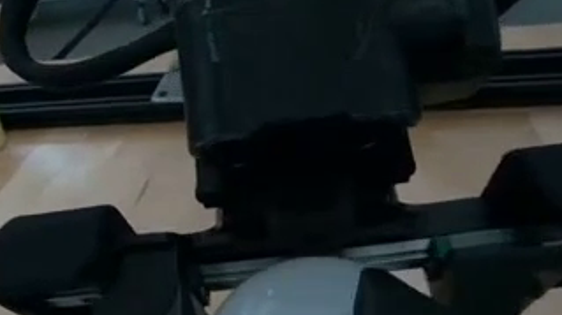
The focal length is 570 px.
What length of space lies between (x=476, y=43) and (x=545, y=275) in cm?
6.6

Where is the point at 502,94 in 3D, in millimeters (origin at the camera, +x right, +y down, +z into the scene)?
(177, -50, 487)

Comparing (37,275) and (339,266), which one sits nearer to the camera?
(339,266)

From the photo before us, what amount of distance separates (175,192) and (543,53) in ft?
1.12

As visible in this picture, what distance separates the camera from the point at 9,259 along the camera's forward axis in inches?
6.01

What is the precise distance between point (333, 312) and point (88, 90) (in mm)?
498

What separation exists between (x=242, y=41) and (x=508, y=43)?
1.701 ft

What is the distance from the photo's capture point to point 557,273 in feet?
0.50

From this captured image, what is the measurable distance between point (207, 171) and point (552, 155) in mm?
91

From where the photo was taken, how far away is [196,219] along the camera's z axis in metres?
0.40

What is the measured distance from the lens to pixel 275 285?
122 millimetres

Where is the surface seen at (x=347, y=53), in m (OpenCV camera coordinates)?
(0.014, -0.022, 0.125)

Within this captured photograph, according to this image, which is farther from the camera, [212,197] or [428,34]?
[212,197]

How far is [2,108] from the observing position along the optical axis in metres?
0.55

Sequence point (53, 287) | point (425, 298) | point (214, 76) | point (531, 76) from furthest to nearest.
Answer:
point (531, 76), point (53, 287), point (214, 76), point (425, 298)

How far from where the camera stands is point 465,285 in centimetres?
14.9

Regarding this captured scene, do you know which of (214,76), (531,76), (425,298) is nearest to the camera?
(425,298)

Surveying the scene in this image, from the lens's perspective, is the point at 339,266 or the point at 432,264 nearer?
the point at 339,266

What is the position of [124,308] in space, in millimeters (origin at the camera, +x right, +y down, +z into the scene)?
(-24, 23, 84)

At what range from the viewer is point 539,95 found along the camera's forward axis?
0.49 metres

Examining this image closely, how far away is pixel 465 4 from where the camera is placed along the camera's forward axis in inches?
5.00

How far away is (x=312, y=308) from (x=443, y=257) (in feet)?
0.16

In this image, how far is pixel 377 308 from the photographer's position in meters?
0.09
